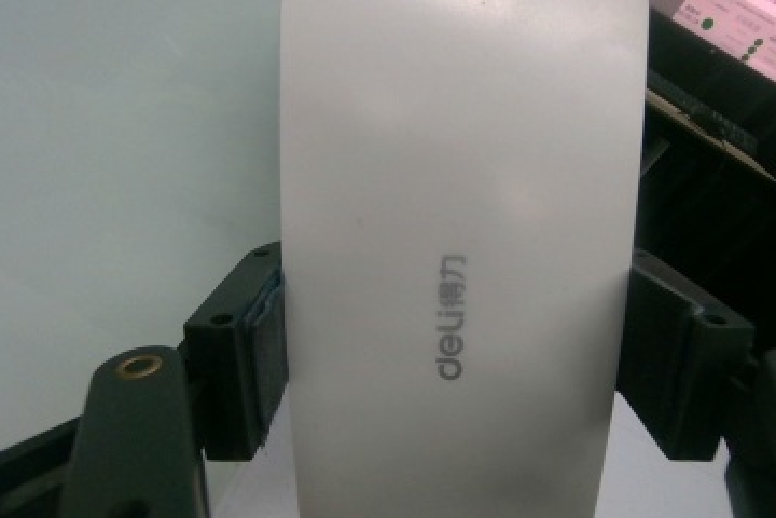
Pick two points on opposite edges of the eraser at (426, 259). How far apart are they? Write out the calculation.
Real size: about 6.3 cm
Edges: (285, 259), (630, 259)
Size in the image = 630 - 285 = 345 px
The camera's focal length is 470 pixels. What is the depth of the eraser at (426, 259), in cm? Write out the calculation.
Distance from the camera = focal length * real size / size in the image = 470 * 6.3 / 345 = 8.6 cm
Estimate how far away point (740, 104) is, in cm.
150.6
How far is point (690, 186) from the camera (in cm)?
166.7
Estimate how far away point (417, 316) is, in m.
0.086
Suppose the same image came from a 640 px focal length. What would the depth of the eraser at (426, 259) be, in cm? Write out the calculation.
Distance from the camera = focal length * real size / size in the image = 640 * 6.3 / 345 = 11.7 cm
